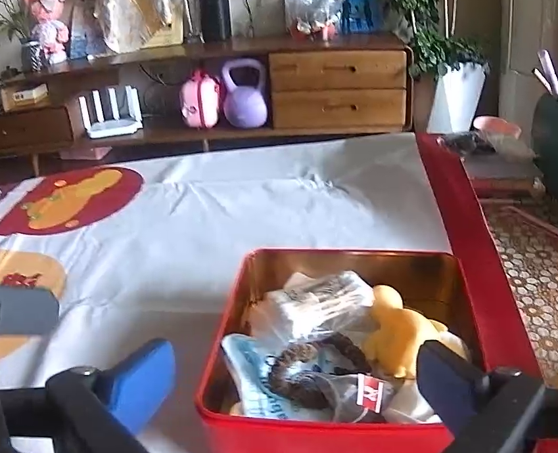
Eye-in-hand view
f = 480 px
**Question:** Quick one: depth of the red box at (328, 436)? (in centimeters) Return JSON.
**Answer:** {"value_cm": 26.1}

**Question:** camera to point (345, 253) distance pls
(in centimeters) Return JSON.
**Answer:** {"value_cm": 41.6}

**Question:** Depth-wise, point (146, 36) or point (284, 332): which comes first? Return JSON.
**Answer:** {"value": "point (284, 332)"}

